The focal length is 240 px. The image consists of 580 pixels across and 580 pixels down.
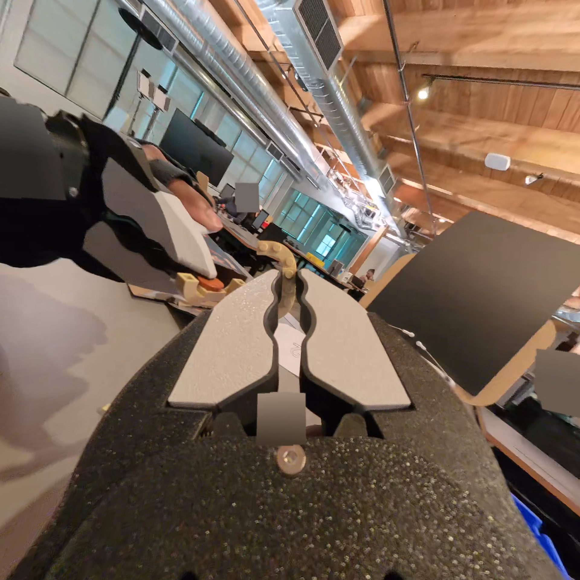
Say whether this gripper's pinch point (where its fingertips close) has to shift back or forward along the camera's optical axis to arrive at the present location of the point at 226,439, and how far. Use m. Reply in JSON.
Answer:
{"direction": "back", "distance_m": 0.092}

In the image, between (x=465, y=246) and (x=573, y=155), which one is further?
(x=573, y=155)

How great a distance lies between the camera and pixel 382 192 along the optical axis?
4.675 metres

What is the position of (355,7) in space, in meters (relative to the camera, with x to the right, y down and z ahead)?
(0.720, -3.121, 2.691)

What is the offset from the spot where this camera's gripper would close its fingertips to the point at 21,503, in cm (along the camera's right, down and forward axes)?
(-17.1, 14.6, 1.1)

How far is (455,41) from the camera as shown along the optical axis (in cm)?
209.5

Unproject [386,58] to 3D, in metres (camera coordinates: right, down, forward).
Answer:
(1.017, -2.443, 2.564)

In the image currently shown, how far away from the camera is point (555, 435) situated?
1.697 metres

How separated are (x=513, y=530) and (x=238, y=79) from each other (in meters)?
5.941

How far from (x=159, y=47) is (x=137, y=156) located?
3.734 m

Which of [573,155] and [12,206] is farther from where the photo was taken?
[573,155]

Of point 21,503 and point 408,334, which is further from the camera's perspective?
point 408,334

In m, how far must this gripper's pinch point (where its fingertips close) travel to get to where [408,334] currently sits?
0.517

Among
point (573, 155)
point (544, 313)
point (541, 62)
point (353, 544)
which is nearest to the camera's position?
point (353, 544)

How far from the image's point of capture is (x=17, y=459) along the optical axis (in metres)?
0.171

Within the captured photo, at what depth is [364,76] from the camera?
11.474 ft

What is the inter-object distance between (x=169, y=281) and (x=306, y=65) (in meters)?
3.449

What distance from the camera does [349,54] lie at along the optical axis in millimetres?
2850

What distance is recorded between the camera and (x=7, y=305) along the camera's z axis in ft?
0.875

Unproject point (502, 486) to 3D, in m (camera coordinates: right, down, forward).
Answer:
(0.043, 0.040, 0.049)

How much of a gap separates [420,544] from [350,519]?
1.1cm

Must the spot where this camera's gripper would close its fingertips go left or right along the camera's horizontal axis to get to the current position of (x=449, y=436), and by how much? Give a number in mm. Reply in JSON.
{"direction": "right", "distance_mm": 38}

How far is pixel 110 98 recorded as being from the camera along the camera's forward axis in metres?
4.757

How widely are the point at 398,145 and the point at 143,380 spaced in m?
5.430

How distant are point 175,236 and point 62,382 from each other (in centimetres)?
21.4

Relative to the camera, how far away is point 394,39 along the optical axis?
6.846ft

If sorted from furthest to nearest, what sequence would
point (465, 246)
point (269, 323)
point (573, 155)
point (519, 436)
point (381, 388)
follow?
point (573, 155), point (519, 436), point (465, 246), point (269, 323), point (381, 388)
